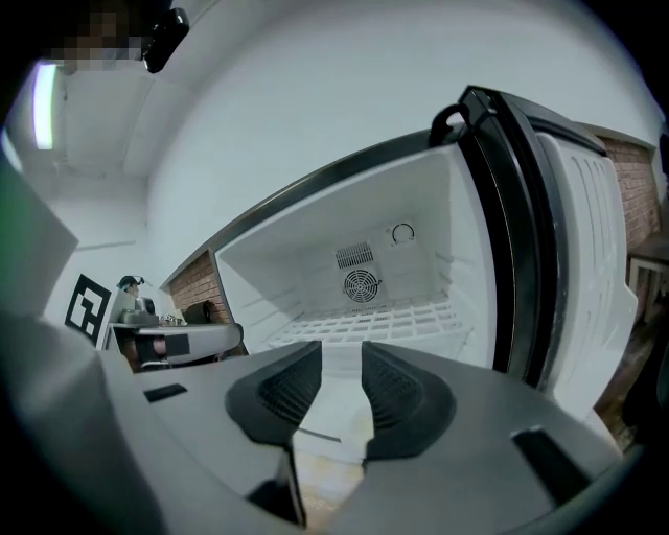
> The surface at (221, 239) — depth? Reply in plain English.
0.235 m from the camera.
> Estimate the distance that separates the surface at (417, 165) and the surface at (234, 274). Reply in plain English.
Roughly 0.326 m in a straight line.
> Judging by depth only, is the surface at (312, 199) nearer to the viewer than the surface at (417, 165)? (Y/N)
N
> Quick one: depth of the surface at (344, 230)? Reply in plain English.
Looks like 0.347 m.
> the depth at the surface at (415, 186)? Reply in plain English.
It's about 0.157 m away.
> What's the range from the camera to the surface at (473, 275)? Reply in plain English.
The camera is 0.136 m from the surface at (473, 275).
